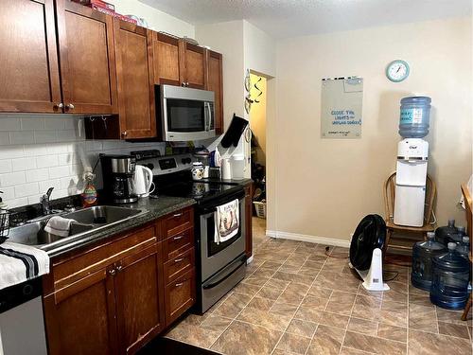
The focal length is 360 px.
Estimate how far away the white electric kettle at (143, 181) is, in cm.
247.1
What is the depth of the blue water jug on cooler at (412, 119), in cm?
324.4
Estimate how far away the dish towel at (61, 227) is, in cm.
197.8
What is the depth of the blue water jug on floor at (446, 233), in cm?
303.5
